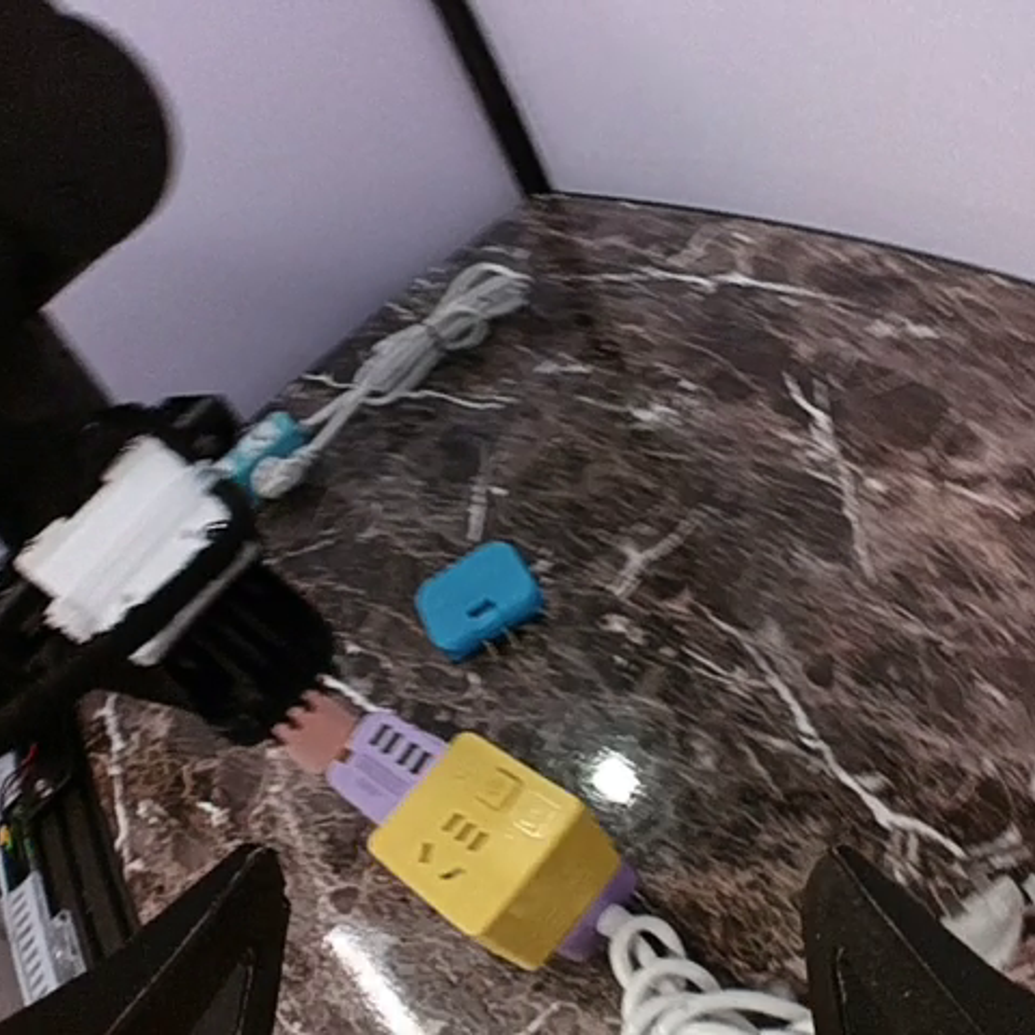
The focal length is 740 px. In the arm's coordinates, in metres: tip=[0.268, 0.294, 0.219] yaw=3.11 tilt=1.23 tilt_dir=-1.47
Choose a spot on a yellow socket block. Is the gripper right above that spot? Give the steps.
Yellow socket block: pixel (509, 857)
Spot straight below the gripper: (727, 1000)
Error right in the image ≈ -0.059 m
Error up in the image ≈ 0.048 m
Image right, in the arm's axes = (cos(yaw), sin(yaw)) = (cos(3.11), sin(3.11)) = (-1.000, 0.032)
Image up, in the arm's axes = (-sin(yaw), cos(yaw)) = (-0.032, -1.000)
Move = error right · image right + error up · image up = -0.059 · (-1.000, 0.032) + 0.048 · (-0.032, -1.000) = (0.057, -0.050) m
Goal = tip + move = (0.268, 0.294) + (0.057, -0.050) = (0.325, 0.244) m
Length of the move = √(0.057² + (-0.050)²) = 0.076 m
Lined up (within 0.02 m)? 0.076 ≥ 0.02, so no
